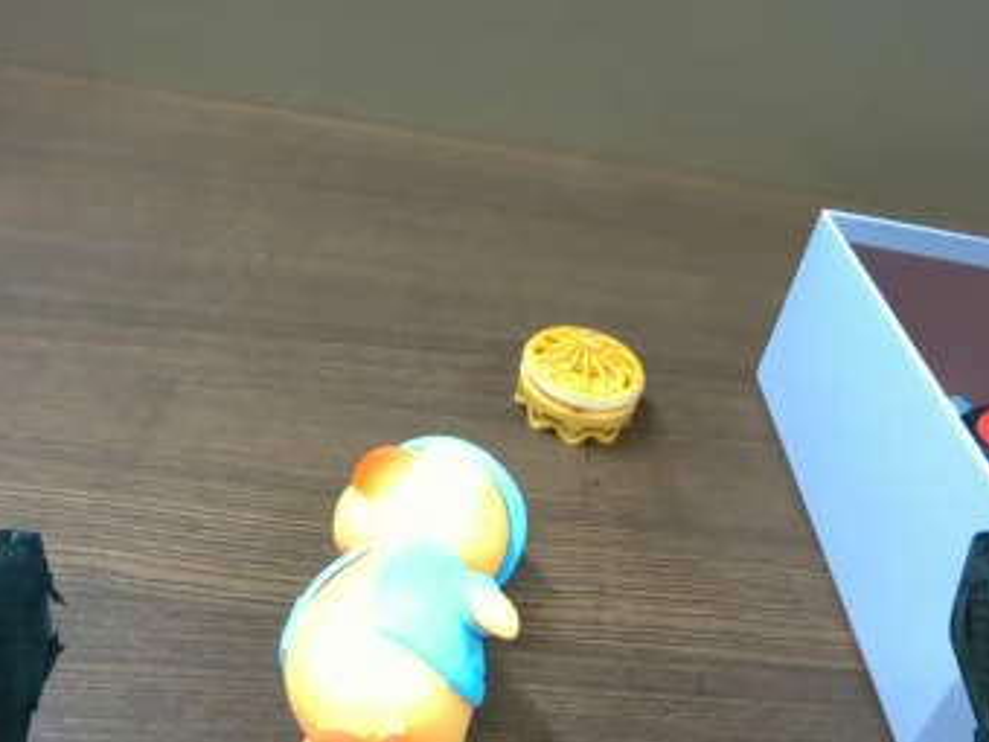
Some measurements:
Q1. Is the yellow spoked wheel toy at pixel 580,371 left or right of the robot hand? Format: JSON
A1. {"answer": "right"}

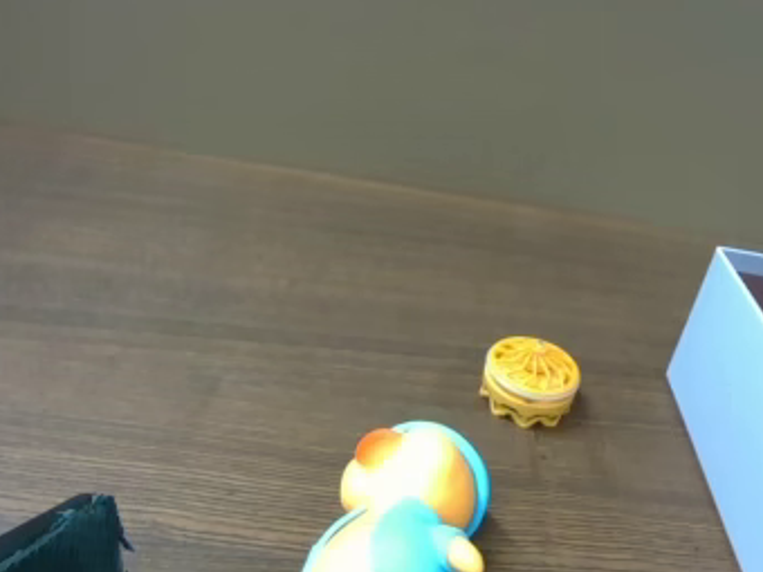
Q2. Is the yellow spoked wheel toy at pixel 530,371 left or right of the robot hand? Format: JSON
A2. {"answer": "right"}

